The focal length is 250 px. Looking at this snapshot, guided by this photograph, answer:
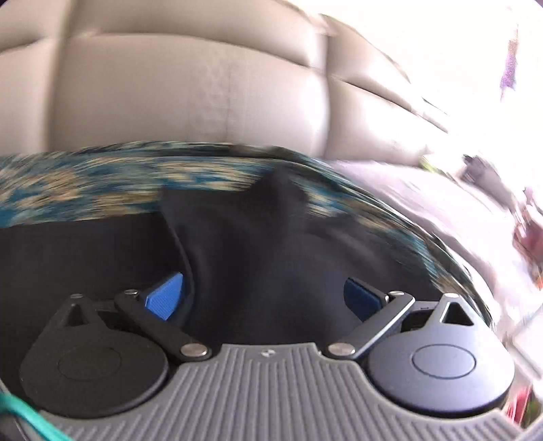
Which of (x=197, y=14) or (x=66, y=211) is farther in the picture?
(x=197, y=14)

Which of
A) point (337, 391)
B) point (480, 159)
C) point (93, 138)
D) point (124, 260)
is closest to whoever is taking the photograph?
point (337, 391)

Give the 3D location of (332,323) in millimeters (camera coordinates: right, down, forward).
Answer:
(39, 65, 145)

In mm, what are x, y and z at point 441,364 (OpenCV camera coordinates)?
(42, 36, 44)

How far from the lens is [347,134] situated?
64.4 cm

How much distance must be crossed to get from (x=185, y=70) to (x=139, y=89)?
0.086 m

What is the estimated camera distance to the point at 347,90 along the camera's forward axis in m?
0.626

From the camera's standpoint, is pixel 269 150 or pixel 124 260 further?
pixel 269 150

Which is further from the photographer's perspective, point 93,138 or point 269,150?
point 269,150

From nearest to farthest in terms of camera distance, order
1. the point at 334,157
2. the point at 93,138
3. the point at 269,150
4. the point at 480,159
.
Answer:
the point at 93,138, the point at 269,150, the point at 334,157, the point at 480,159

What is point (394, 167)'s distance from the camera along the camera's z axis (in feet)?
2.522

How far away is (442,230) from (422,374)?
49.9 centimetres

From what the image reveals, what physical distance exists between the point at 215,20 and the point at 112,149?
31.9 cm

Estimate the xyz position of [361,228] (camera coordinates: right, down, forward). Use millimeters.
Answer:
(101, 11, 269)

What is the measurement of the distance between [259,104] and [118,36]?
1.014 ft

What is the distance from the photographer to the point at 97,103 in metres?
0.307

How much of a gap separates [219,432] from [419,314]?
7.6cm

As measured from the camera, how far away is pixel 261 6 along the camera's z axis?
41.7cm

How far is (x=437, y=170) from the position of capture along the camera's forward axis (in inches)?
39.41

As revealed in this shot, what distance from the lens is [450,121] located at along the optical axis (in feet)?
3.971

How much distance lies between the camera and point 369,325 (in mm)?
68

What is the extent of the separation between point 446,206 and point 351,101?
389 millimetres

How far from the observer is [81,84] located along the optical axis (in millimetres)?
285
